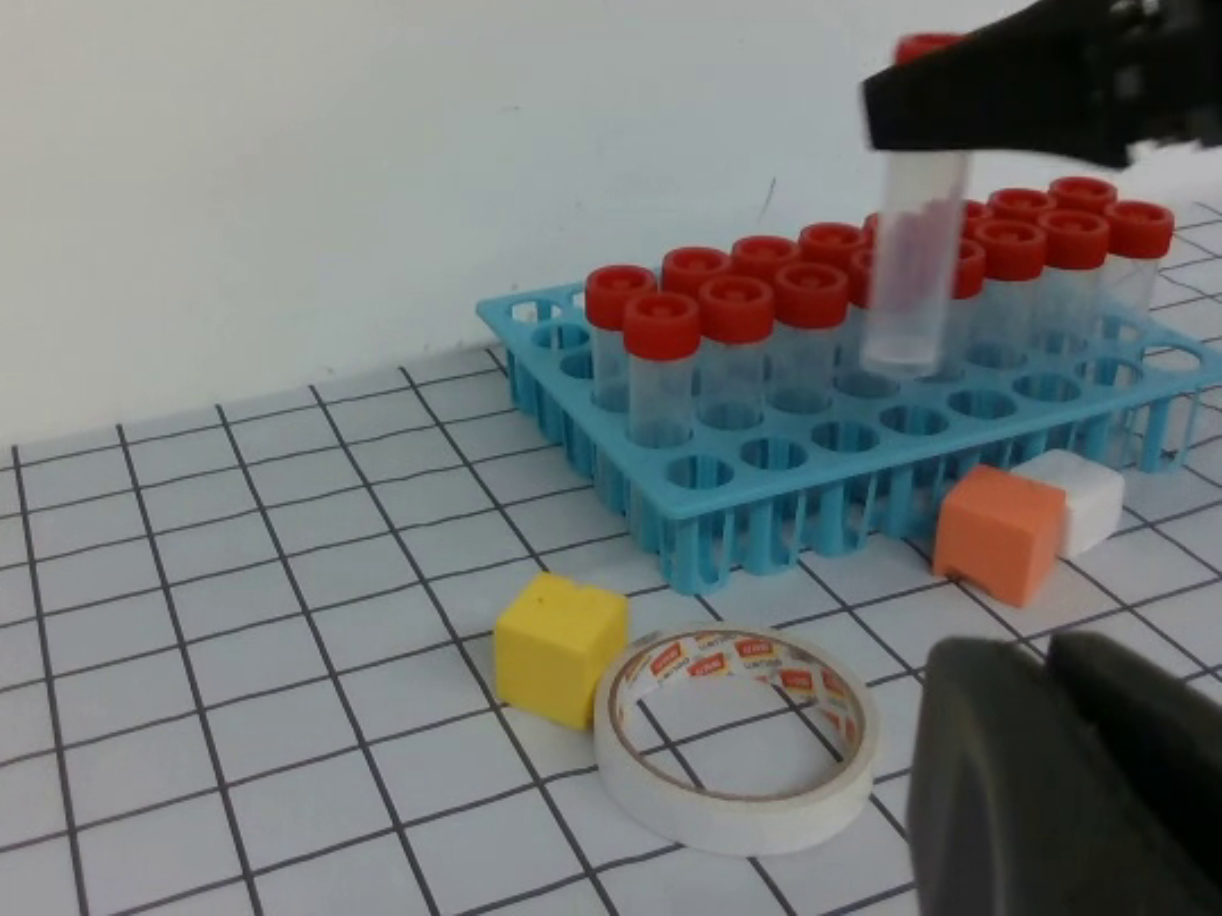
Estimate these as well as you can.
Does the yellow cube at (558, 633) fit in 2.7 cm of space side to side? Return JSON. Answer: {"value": false}
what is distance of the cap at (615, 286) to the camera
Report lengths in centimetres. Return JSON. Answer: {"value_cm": 55}
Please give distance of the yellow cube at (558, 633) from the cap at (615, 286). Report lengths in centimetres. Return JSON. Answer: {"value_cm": 16}
